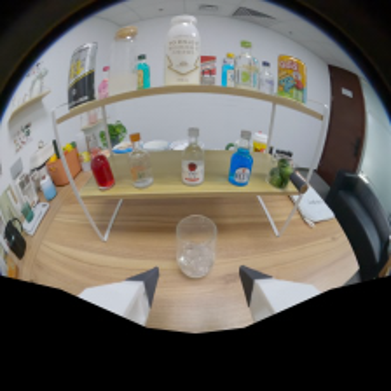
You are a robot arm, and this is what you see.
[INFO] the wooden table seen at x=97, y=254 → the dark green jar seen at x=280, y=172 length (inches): 18.1
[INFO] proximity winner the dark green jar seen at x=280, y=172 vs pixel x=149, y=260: dark green jar seen at x=280, y=172
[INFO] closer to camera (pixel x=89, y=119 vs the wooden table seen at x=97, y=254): wooden table seen at x=97, y=254
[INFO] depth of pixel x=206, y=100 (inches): 65.0
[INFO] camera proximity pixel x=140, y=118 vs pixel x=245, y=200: pixel x=245, y=200
